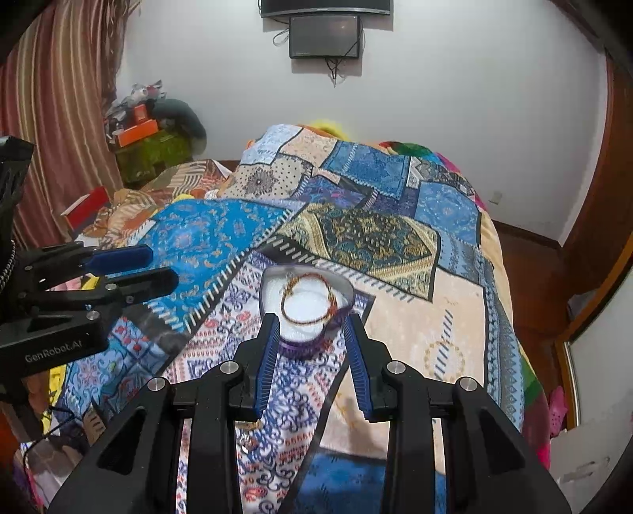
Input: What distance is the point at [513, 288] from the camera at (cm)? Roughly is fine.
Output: 104 cm
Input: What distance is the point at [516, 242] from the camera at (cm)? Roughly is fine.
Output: 133 cm
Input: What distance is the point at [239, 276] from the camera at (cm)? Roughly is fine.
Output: 29 cm
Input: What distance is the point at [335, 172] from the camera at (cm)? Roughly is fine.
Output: 64 cm
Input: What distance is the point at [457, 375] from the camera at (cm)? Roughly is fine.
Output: 21 cm
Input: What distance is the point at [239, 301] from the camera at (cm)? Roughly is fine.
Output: 28 cm
